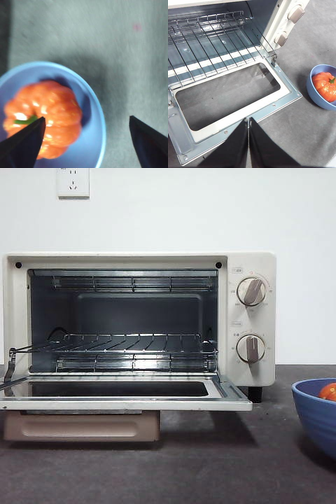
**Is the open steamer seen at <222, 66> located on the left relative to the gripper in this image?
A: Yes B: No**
A

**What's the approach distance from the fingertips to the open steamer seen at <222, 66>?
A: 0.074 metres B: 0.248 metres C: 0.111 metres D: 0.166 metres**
B

